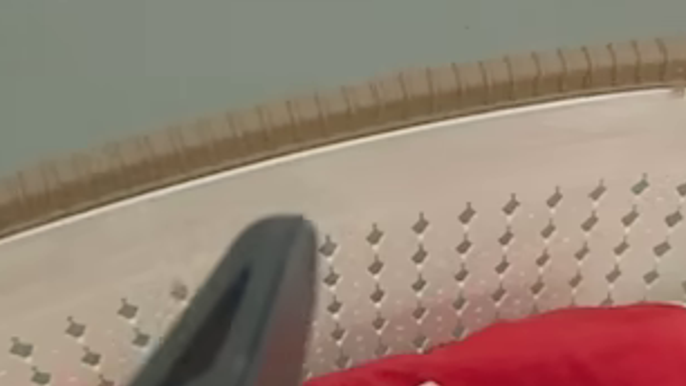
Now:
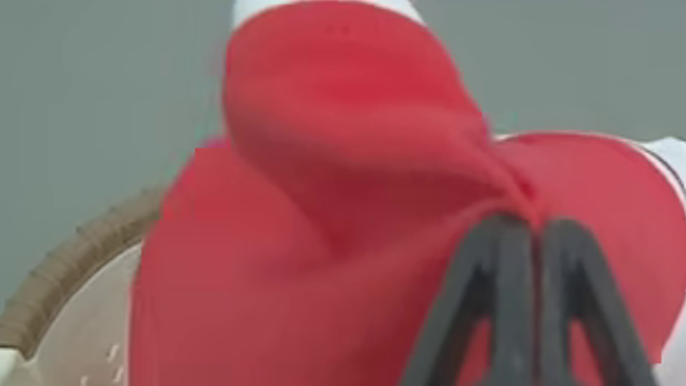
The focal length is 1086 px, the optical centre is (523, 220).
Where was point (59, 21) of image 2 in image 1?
out of view
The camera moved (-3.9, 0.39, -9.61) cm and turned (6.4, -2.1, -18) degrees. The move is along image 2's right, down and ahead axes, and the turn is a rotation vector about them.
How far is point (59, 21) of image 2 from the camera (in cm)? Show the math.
Same point in image 1: out of view, so can't triangulate
Depth ≈ 48.6 cm
